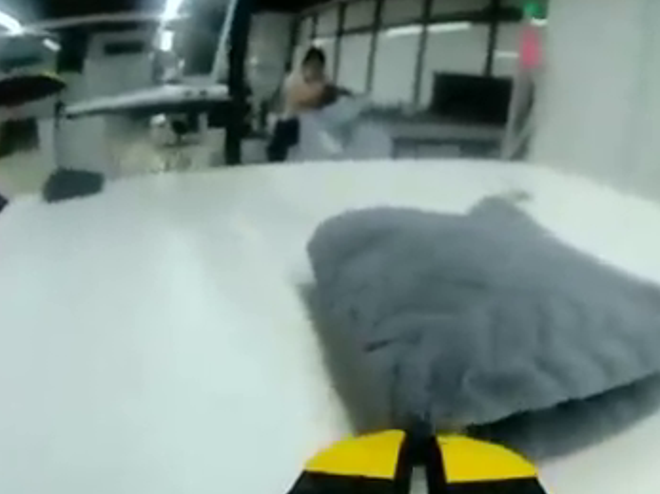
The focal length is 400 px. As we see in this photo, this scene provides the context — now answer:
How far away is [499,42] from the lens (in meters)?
3.325

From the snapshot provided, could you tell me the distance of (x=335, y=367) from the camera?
207mm

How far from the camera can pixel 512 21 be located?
10.350ft

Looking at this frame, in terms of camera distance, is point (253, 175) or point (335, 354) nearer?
point (335, 354)

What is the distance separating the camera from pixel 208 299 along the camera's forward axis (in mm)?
269

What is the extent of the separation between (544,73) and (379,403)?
3.047 m

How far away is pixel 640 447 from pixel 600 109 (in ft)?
9.448

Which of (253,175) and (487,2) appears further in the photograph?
(487,2)

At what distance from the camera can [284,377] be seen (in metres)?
0.199

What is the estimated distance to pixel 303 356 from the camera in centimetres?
21.7

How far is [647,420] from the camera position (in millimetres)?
149

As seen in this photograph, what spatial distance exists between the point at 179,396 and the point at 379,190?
0.449 m

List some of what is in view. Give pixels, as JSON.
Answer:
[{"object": "towel", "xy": [487, 320]}]

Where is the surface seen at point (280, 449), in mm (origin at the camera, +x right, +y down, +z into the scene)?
(-24, 84, 154)

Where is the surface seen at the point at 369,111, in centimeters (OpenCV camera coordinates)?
(22.8, -84.1, 239.6)

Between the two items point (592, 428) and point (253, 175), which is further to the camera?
point (253, 175)

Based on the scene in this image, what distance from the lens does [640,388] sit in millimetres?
173

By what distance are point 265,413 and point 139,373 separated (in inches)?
2.94
